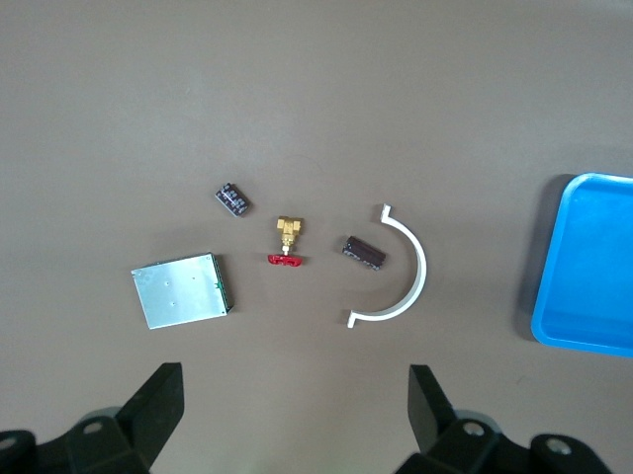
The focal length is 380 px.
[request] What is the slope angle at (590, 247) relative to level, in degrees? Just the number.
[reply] 0
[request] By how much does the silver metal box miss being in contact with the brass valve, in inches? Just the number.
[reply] 3.9
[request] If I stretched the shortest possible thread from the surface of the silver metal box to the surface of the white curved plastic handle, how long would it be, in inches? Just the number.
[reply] 7.1
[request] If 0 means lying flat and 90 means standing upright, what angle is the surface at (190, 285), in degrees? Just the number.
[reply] 0
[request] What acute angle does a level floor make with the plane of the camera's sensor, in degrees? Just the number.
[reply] 10
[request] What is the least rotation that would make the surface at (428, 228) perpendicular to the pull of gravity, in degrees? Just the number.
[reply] 0
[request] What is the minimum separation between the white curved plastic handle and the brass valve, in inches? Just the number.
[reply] 4.4
